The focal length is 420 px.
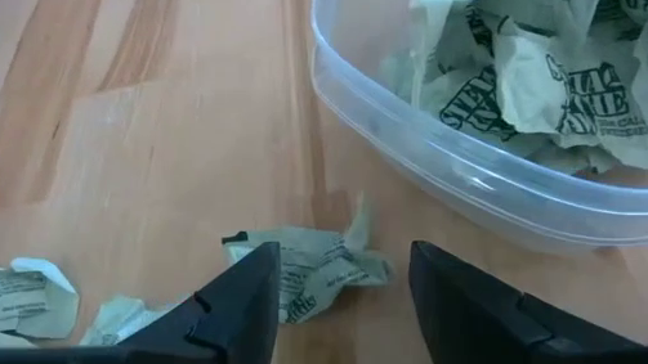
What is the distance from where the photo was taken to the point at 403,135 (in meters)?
0.079

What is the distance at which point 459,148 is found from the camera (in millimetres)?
73

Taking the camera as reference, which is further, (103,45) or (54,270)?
(103,45)

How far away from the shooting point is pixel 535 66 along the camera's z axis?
9.0 cm

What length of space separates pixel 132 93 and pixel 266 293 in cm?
12.1

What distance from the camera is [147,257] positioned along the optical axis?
129 mm

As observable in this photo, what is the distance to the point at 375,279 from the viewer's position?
10.9 centimetres

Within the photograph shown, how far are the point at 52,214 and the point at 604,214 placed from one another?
161 millimetres

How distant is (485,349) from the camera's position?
72 millimetres

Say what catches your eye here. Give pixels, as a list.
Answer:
- clear bin [486,184]

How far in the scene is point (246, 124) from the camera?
146mm

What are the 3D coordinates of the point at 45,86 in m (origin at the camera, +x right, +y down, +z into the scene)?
(-0.121, -0.041, 0.180)

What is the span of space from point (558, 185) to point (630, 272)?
0.053 m

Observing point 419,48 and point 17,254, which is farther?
point 17,254

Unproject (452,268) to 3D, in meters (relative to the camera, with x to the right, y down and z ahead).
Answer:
(0.027, 0.018, 0.089)

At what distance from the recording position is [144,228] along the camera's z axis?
0.134 meters

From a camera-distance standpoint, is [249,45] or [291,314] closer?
[291,314]

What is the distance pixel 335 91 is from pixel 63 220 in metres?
0.112
